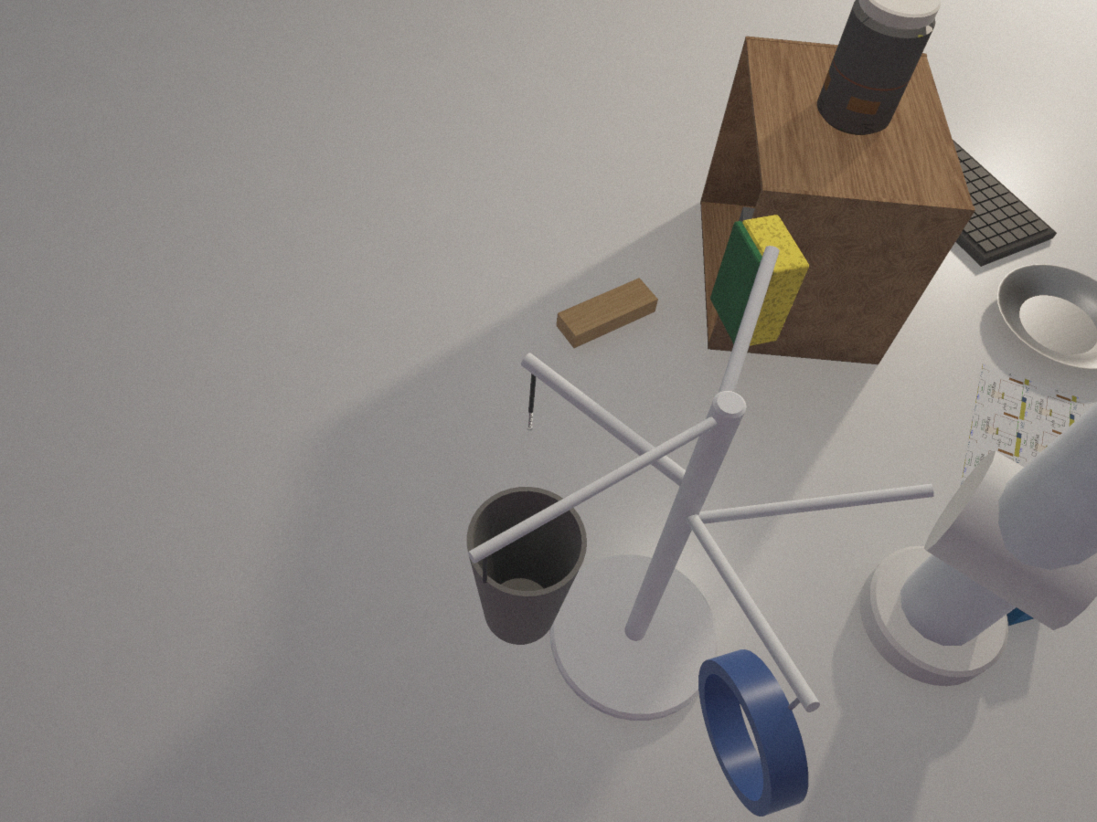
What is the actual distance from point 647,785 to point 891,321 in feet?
1.821

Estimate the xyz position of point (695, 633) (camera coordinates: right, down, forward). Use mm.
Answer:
(136, 207, 802)

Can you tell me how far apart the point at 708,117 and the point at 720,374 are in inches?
18.56

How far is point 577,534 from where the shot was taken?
499 mm

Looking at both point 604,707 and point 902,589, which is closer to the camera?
point 604,707

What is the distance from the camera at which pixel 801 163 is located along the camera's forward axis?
0.839 meters

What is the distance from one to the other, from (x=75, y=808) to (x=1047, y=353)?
109.9cm

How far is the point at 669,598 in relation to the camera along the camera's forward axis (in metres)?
0.820

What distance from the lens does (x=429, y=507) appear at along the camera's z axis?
873 mm

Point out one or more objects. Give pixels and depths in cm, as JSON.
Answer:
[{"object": "cup", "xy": [526, 563], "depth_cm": 56.8}, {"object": "block", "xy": [606, 312], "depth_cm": 100.4}]

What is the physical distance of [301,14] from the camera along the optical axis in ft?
4.393

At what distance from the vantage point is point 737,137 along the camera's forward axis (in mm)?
1061

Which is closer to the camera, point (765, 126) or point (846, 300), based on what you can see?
point (765, 126)

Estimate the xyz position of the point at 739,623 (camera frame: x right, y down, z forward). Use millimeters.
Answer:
(182, 203, 825)

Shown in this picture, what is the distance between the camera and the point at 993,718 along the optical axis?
2.589 feet

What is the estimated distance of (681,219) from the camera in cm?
113.4

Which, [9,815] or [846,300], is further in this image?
[846,300]

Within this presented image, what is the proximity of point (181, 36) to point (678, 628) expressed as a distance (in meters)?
1.123
